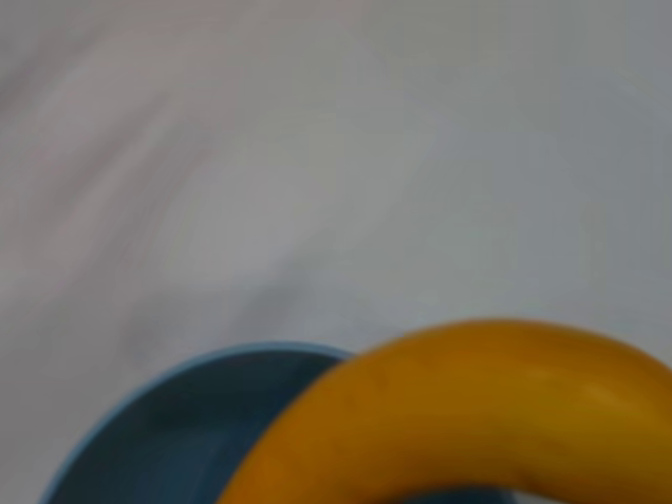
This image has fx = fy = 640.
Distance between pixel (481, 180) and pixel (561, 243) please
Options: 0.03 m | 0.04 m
0.04 m
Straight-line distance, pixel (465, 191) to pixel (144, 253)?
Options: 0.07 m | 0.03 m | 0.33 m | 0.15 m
0.15 m
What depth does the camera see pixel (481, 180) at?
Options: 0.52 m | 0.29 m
0.29 m
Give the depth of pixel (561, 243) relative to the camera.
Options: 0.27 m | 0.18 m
0.27 m
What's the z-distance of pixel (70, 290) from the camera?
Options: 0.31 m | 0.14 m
0.31 m
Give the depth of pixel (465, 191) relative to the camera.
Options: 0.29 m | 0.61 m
0.29 m
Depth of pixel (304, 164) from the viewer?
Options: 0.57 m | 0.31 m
0.31 m
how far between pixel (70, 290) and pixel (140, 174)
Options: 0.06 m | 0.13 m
0.06 m
